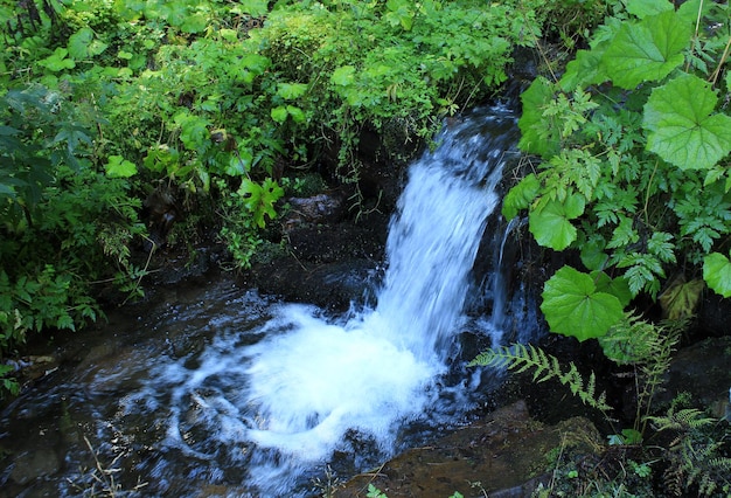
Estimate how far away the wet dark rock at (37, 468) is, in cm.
334.6
